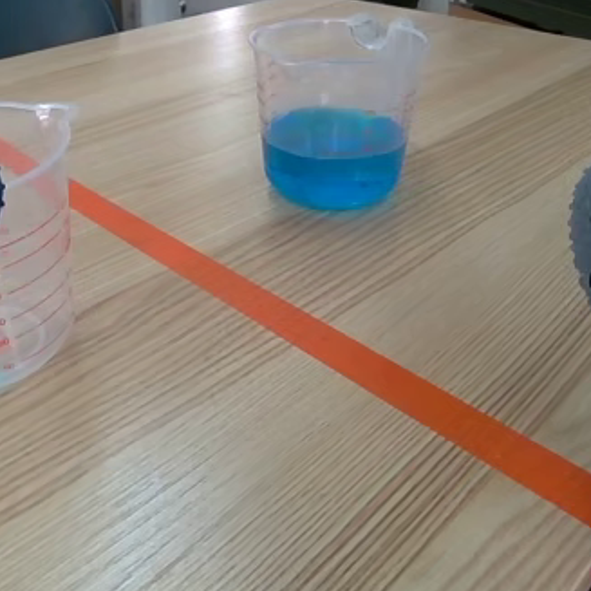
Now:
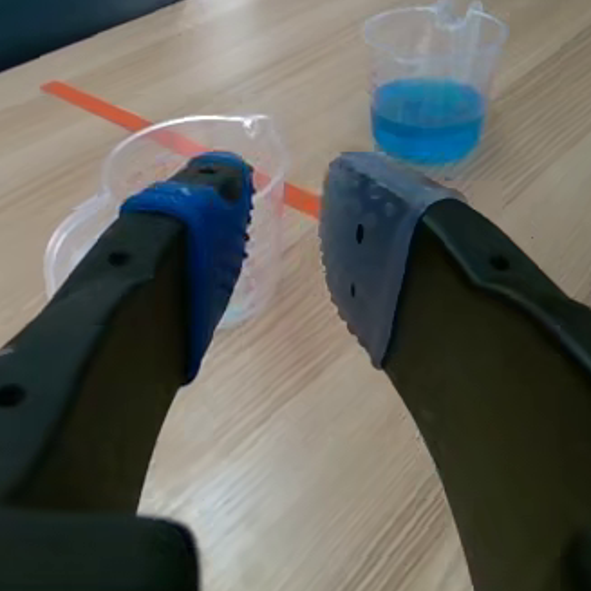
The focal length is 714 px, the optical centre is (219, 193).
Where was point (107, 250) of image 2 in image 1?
on the gripper
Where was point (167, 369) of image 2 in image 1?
on the gripper
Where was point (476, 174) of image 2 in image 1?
[390, 224]
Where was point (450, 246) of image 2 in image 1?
on the gripper
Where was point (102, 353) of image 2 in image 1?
on the gripper
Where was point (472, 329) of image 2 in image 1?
on the gripper
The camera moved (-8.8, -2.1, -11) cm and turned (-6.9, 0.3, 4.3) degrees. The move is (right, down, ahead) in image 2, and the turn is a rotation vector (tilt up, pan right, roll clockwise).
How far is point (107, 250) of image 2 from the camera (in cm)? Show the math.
Same point in image 1: it moves with the camera, so can't triangulate
Estimated depth: about 11.4 cm
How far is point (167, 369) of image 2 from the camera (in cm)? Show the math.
Same point in image 1: it moves with the camera, so can't triangulate
Estimated depth: about 12.4 cm
